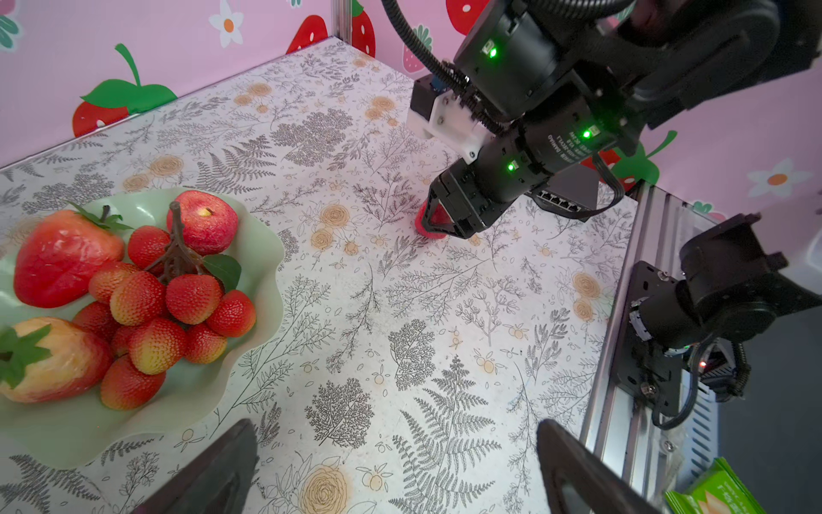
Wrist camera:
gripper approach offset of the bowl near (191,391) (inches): 5
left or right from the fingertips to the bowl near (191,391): left
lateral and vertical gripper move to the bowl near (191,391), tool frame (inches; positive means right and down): [-7, 4]
